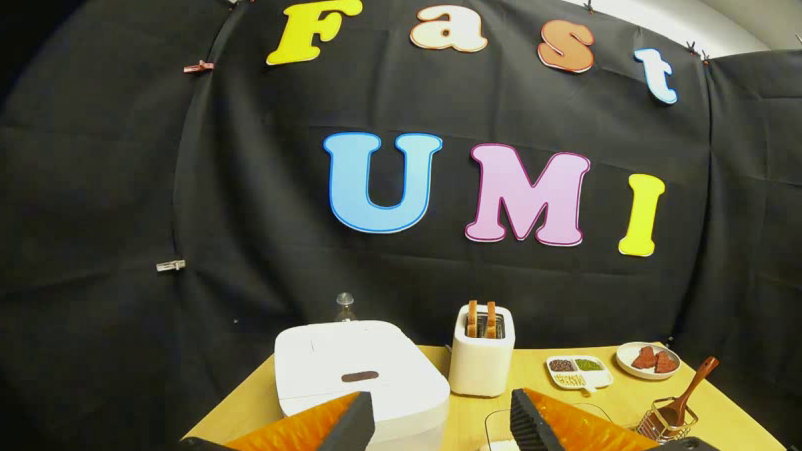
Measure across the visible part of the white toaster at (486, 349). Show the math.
Physical size: about 12.0 cm
Endpoints: (452, 345), (512, 353)
Size in pixels = sqrt((512 - 452)^2 + (353 - 345)^2) = 61 px
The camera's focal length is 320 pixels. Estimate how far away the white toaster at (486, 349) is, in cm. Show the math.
Depth = focal length * physical size / size in pixels = 320 * 12.0 / 61 = 63.0 cm
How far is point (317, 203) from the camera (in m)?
0.847
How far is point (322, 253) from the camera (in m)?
0.862
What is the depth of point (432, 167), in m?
0.843
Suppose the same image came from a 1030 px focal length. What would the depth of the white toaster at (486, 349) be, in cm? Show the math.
Depth = focal length * physical size / size in pixels = 1030 * 12.0 / 61 = 202.6 cm
